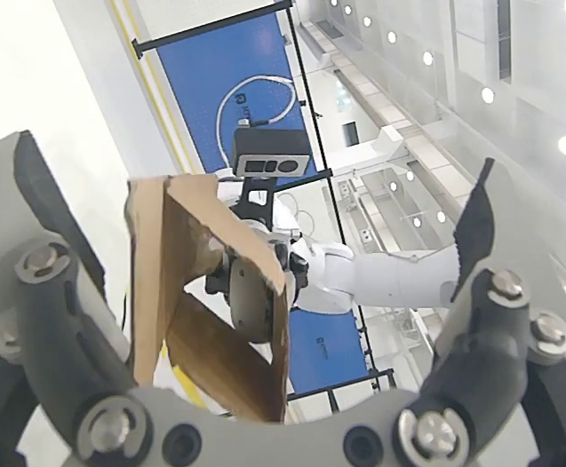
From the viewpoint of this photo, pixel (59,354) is 7.2 centimetres away.
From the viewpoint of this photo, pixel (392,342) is 582.9 centimetres away.
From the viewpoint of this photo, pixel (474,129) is 632.7 centimetres away.
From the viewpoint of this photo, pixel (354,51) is 796.2 centimetres away.
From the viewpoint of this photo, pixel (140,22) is 280.8 centimetres away.
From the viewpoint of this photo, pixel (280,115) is 336.6 centimetres away.
